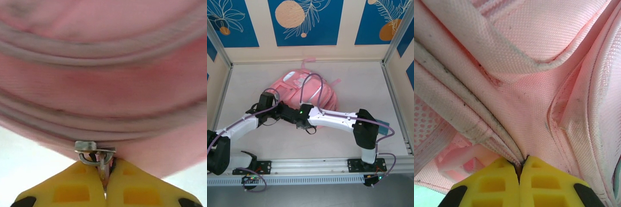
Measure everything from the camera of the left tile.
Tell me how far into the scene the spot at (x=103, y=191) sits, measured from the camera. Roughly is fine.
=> 7 cm
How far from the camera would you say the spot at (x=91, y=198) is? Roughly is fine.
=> 7 cm
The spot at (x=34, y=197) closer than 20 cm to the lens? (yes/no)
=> yes
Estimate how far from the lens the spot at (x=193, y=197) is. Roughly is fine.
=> 6 cm
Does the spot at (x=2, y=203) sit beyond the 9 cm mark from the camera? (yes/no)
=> yes
